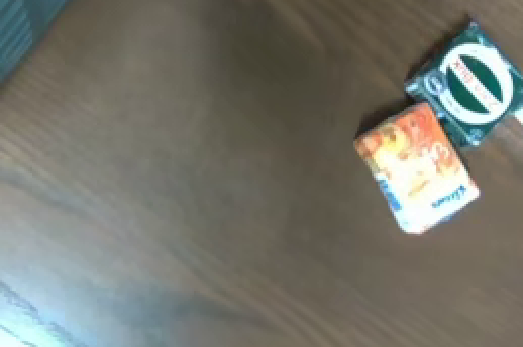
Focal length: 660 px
<question>If the centre marker had to be moved to sit on the package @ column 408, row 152, should the marker go right or left?
1) right
2) left</question>
<answer>1</answer>
<question>For the package to be kept by the crop, which half of the frame should be trimmed off, right or left?
1) right
2) left</question>
<answer>2</answer>
